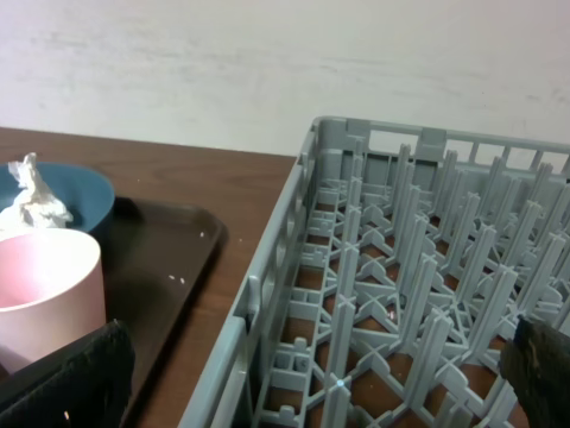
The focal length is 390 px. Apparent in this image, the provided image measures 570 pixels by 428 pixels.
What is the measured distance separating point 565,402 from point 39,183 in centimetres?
42.9

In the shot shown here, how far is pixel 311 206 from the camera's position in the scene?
449 mm

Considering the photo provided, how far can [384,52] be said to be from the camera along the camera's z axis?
527 mm

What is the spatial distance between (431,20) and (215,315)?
461mm

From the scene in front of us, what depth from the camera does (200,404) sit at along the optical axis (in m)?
0.154

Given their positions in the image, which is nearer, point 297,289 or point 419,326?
point 419,326

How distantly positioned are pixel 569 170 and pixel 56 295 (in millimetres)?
535

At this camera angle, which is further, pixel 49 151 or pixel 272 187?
pixel 49 151

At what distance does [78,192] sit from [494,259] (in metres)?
0.445

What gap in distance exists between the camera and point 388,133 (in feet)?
1.647

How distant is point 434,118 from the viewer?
0.560 m

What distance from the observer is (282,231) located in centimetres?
27.6

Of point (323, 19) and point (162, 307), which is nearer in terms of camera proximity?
point (162, 307)

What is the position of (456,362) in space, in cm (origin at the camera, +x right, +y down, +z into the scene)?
(12.6, 10.8, 27.2)

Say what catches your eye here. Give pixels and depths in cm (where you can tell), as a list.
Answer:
- pink cup [26, 296]
- brown tray [170, 257]: 38.9 cm
- rack [474, 274]: 30.9 cm

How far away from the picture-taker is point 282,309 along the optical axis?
0.970 feet

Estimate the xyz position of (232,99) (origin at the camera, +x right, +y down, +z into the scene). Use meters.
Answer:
(-0.078, -0.173, 0.589)

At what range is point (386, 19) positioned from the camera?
0.507m
